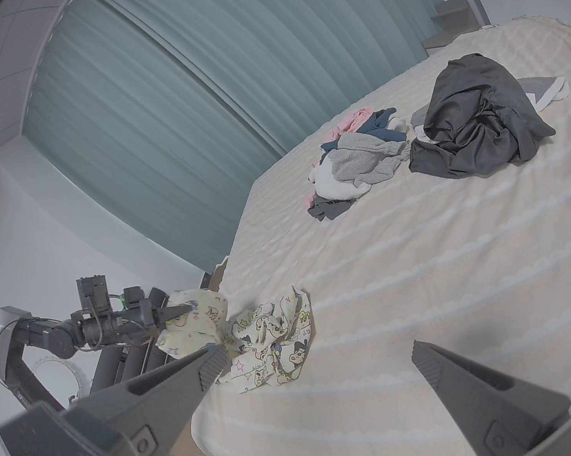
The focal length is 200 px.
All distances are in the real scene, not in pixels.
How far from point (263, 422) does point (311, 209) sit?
20.90 inches

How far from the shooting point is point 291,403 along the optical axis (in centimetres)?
27.3

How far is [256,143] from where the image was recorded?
4.870ft

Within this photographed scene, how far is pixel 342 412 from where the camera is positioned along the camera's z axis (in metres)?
0.210

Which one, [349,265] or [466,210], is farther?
[349,265]

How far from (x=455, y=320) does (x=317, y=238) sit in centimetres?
36.9

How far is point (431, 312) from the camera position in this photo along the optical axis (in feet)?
0.707

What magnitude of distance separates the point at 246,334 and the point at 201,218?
1.716 m

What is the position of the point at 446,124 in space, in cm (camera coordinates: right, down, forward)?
(30.5, -21.3, 29.6)

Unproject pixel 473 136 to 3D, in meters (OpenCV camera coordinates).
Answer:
(0.351, -0.189, 0.268)

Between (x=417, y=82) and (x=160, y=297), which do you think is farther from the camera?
(x=160, y=297)

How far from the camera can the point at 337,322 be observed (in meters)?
0.321

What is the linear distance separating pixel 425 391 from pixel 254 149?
1632mm

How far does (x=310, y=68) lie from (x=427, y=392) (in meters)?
1.610

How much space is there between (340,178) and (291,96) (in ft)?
3.649

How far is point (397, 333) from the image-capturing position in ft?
0.771

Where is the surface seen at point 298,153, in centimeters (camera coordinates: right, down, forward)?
(7.0, -42.9, 112.4)

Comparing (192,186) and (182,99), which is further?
(192,186)

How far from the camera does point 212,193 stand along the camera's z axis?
176.8cm

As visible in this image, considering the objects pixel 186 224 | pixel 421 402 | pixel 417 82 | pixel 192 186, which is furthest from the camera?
pixel 186 224

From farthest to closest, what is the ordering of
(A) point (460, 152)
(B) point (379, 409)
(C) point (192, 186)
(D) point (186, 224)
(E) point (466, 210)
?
(D) point (186, 224), (C) point (192, 186), (A) point (460, 152), (E) point (466, 210), (B) point (379, 409)

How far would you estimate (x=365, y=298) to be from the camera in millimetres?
311

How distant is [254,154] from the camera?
5.057ft
